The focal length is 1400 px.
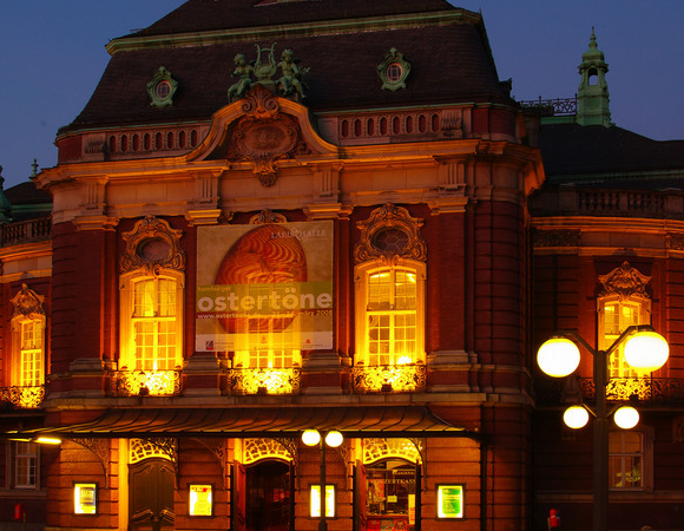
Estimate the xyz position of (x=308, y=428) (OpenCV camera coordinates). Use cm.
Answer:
(-76, 373, 3214)

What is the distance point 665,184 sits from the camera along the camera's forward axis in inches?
1883

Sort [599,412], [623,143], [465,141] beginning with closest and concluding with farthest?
[599,412] → [465,141] → [623,143]

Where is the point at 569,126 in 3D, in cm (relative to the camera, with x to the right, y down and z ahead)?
(842, -514, 5150)

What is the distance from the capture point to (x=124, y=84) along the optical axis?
1578 inches

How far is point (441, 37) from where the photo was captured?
3779 cm

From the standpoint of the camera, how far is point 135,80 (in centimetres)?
4003

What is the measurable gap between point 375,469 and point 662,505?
8.57 m

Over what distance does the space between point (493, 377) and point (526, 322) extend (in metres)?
3.33

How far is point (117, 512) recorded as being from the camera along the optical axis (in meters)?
37.3

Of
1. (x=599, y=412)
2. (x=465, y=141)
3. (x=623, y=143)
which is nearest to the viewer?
(x=599, y=412)

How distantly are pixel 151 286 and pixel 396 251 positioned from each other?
23.0 feet

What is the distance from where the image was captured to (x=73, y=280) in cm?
3898

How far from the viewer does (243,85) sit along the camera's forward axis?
37.2 meters

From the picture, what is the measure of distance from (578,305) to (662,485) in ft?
18.2

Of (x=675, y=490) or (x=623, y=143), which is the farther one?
(x=623, y=143)

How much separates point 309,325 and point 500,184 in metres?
6.18

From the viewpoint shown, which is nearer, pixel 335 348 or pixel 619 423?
pixel 619 423

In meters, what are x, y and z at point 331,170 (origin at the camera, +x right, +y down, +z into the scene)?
(-0.26, -2.49, 36.68)

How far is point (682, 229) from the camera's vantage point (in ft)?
131

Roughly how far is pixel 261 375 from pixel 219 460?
95.1 inches

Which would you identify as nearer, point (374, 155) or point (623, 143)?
point (374, 155)

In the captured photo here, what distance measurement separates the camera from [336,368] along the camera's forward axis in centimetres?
3611
